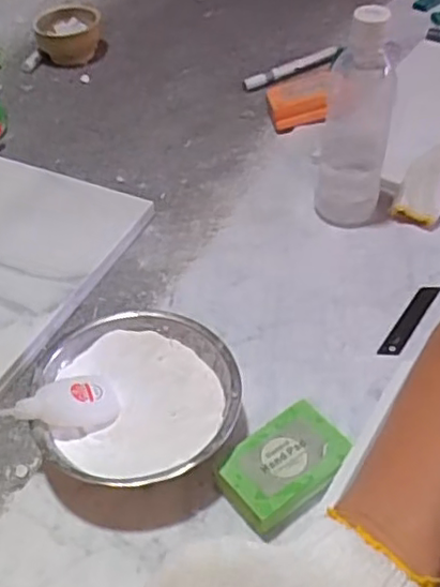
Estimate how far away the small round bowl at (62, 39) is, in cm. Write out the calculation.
Edges: (34, 35), (100, 35)
Real span ≈ 10.1 cm
Span in the image = 100 - 34 = 66 px
Focal length ≈ 680 px
Depth = focal length × real span / span in the image = 680 × 10.1 / 66 = 104.1 cm
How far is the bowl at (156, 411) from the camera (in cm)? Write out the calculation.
Edges: (33, 386), (241, 386)
Real span ≈ 16.8 cm
Span in the image = 241 - 33 = 208 px
Depth = focal length × real span / span in the image = 680 × 16.8 / 208 = 54.9 cm
